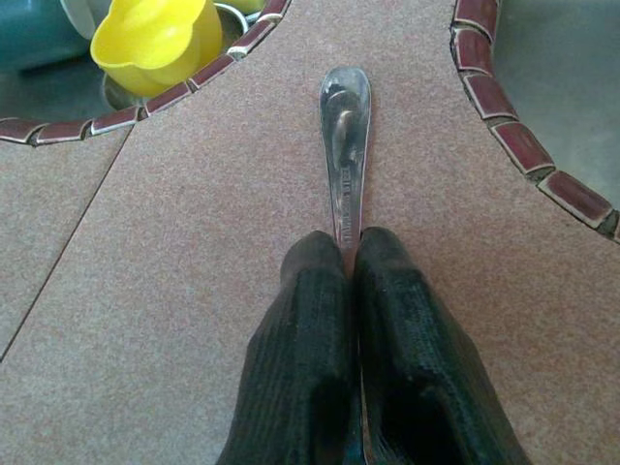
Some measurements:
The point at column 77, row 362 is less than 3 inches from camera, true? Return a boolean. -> false
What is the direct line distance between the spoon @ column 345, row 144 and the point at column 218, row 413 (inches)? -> approximately 3.2 inches
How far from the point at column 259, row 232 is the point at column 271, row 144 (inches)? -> approximately 1.2 inches
